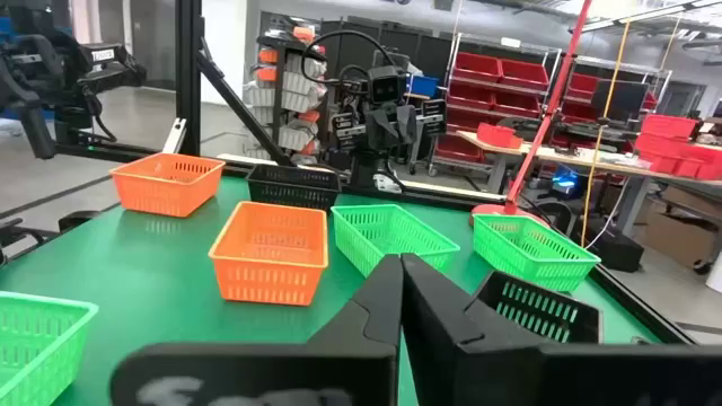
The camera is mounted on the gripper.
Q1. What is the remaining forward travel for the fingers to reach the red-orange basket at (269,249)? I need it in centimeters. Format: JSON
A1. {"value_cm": 31.2}

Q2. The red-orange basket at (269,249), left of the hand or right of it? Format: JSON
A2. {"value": "left"}

